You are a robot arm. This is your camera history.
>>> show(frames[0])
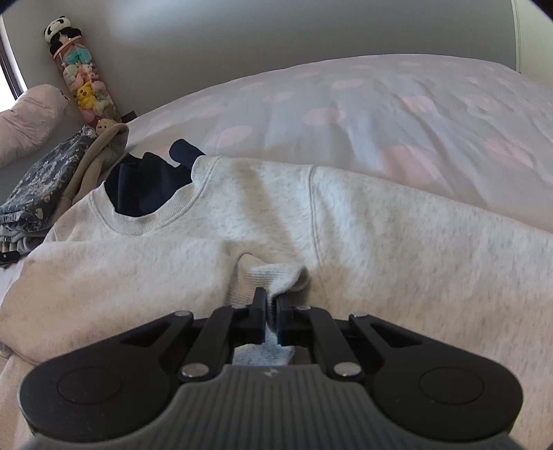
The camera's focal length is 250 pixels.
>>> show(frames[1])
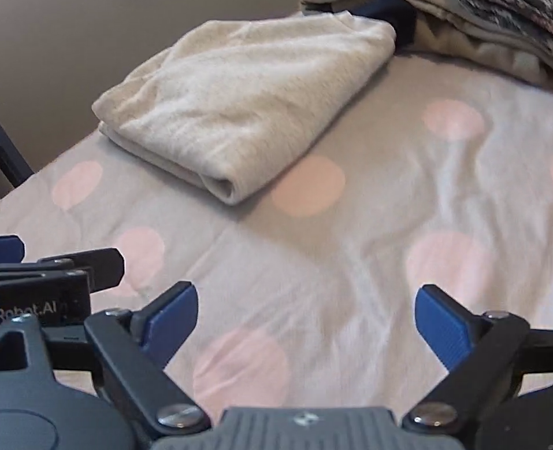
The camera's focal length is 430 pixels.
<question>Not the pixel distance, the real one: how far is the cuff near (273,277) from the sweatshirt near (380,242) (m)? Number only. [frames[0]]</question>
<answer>0.074</answer>
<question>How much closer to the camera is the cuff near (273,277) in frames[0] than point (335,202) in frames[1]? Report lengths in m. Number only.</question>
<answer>0.232</answer>
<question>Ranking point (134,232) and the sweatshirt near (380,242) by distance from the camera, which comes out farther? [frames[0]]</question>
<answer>point (134,232)</answer>
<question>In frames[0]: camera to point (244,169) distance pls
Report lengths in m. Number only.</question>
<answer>0.238</answer>
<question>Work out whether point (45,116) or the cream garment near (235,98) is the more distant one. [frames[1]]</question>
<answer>point (45,116)</answer>
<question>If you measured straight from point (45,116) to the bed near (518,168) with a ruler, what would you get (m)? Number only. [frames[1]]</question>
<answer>1.222</answer>
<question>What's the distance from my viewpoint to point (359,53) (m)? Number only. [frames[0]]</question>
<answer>1.169</answer>
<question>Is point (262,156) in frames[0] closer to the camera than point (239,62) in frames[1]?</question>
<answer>yes</answer>
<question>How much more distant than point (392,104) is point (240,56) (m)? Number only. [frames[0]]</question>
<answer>0.943</answer>
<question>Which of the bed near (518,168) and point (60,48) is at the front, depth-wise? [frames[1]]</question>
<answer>bed near (518,168)</answer>
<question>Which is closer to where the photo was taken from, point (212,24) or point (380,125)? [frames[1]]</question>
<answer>point (380,125)</answer>
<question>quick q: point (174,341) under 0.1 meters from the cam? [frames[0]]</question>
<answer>yes</answer>
